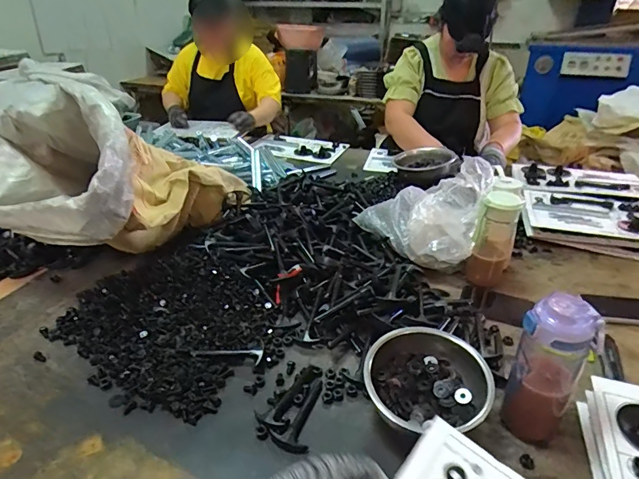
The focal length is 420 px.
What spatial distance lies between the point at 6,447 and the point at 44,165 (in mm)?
583

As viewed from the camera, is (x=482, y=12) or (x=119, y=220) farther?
(x=482, y=12)

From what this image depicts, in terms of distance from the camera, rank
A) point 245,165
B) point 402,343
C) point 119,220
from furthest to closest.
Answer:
1. point 245,165
2. point 119,220
3. point 402,343

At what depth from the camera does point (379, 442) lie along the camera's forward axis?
0.583 meters

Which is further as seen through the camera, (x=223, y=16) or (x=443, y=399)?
(x=223, y=16)

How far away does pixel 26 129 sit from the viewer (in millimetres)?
831

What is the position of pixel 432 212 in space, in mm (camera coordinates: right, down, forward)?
(231, -56, 857)

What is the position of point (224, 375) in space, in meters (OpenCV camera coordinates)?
(-0.152, 0.218, 0.670)

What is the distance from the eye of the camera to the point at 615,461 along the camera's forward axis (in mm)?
508

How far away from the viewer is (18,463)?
54.5 cm

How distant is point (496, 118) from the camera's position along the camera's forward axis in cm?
157.4

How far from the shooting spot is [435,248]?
2.862ft

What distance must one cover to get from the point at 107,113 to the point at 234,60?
1241 millimetres

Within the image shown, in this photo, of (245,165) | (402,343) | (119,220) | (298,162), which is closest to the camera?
(402,343)

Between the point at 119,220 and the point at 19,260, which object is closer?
the point at 119,220

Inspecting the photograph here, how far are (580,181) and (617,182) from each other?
11.1 centimetres

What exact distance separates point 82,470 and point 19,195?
0.572 metres

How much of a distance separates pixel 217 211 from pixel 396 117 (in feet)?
2.844

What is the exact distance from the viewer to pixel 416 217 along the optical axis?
86.0 cm

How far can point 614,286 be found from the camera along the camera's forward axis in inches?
34.97

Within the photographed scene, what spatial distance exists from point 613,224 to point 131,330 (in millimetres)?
1102

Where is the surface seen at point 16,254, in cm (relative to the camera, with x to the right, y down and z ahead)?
(-67.4, 3.4, 93.2)

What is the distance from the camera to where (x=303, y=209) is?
1049 millimetres
